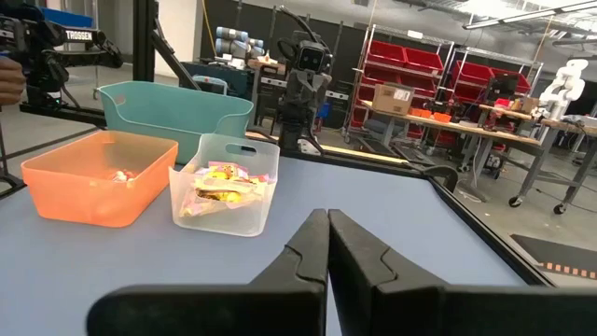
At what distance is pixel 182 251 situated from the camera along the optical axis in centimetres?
35.7

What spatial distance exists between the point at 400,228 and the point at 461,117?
3542 millimetres

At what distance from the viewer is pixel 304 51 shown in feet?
1.845

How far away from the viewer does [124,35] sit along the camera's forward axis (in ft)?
16.256

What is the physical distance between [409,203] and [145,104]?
61.6 cm

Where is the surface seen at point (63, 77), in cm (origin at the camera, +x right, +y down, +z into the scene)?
(-57.6, -22.5, 72.8)

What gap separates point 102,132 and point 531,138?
3.731 metres

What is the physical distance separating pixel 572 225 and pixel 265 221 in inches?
148.70

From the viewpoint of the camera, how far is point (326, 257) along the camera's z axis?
0.233 feet

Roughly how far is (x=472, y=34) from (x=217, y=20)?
3.797 meters

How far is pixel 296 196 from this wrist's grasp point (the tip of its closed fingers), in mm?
442

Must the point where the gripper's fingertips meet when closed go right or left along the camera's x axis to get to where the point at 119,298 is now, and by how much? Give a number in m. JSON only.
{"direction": "left", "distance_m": 0.031}

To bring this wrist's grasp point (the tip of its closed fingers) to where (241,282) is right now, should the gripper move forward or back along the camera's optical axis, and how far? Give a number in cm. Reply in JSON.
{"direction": "forward", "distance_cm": 21.9}

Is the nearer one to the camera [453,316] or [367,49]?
[453,316]

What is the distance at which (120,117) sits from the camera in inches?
20.92

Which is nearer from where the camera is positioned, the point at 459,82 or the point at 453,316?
the point at 453,316

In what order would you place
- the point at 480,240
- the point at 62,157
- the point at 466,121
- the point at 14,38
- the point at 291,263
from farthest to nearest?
the point at 466,121 > the point at 14,38 > the point at 480,240 > the point at 62,157 > the point at 291,263

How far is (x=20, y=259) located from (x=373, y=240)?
0.379 metres

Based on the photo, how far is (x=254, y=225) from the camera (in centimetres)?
40.0

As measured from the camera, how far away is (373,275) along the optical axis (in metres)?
0.062

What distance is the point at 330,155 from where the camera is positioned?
79.0 cm

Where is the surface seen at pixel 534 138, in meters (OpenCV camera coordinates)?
(2.486, -0.326, 3.173)

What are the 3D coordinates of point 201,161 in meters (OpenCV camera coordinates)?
(-0.171, -0.013, 0.524)

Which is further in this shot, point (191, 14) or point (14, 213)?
point (191, 14)

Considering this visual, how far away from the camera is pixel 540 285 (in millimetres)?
413

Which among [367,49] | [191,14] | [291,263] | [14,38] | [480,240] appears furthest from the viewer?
[191,14]

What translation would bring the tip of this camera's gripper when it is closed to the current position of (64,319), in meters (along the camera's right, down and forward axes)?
(-0.207, 0.107, 0.141)
